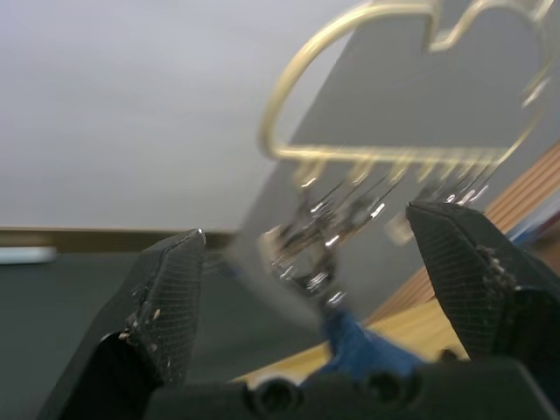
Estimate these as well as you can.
i need the depth for the spot at pixel 476,311
Answer in cm. Use a full sentence.
The spot at pixel 476,311 has a depth from the camera of 7.3 cm.

Which is the far one, the spot at pixel 491,290 or the spot at pixel 439,211? Use a full sentence.
Of the spot at pixel 491,290 and the spot at pixel 439,211, the camera is farther from the spot at pixel 439,211.

Camera distance of the spot at pixel 515,353 in cm? Use a full sentence.
From the lens, the spot at pixel 515,353 is about 6.5 cm away.

